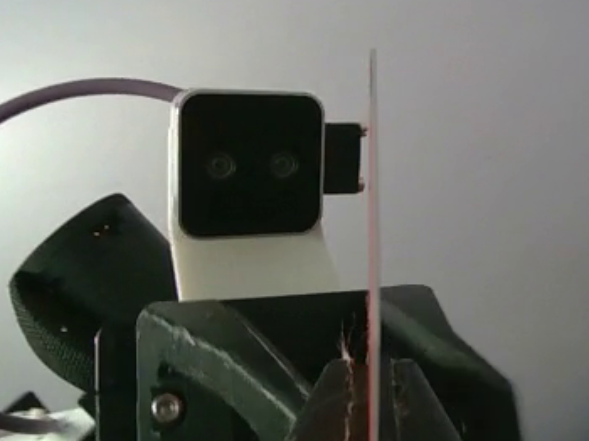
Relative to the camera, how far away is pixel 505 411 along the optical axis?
0.12 metres

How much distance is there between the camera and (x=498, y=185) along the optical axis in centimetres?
74.9

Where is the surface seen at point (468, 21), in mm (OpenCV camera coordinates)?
(206, -236, 745)

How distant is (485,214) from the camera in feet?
2.46

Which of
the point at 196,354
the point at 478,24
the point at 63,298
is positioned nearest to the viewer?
the point at 196,354

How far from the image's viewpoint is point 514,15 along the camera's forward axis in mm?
744

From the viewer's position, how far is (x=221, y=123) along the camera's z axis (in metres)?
0.19

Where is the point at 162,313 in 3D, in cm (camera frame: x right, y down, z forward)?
(-3.1, 2.2, 16.1)

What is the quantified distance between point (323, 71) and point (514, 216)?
0.28 m

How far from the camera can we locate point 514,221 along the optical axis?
29.50 inches

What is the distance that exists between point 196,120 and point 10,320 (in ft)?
2.14

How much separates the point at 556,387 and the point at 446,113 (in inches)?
13.50

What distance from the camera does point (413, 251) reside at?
75.2 cm

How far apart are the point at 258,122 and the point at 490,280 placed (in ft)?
2.03

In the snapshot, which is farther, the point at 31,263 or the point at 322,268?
the point at 31,263

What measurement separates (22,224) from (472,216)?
503 millimetres

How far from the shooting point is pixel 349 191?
8.04 inches

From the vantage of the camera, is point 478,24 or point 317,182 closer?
point 317,182

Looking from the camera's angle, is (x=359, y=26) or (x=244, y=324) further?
(x=359, y=26)

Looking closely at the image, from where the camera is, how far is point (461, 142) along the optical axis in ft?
2.46

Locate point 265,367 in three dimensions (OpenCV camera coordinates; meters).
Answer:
(-0.005, 0.027, 0.125)

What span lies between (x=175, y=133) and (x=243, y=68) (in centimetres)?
58.4

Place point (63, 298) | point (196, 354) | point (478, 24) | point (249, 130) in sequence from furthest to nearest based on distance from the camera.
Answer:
point (478, 24) → point (63, 298) → point (249, 130) → point (196, 354)
